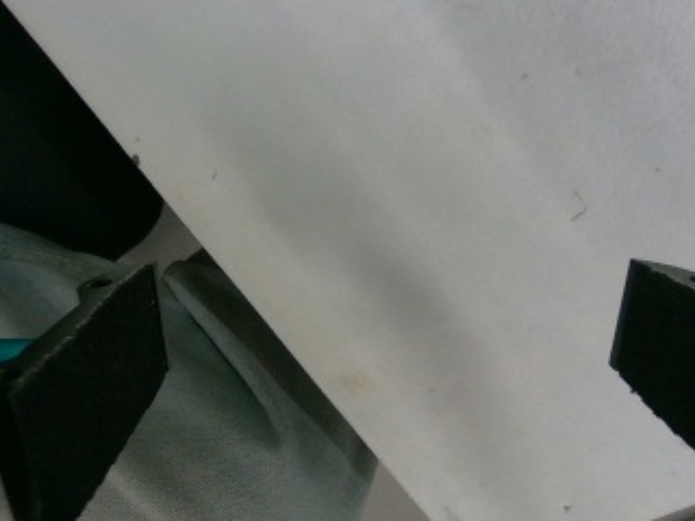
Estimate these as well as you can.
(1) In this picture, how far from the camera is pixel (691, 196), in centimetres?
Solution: 13.8 centimetres.
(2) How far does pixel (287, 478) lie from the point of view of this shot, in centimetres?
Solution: 21.3 centimetres.
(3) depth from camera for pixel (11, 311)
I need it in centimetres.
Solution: 21.4 centimetres.
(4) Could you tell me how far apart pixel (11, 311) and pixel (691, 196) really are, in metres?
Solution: 0.270 metres.
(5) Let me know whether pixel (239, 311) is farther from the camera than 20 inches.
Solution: No.
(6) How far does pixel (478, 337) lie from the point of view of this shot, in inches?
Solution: 6.3 inches.
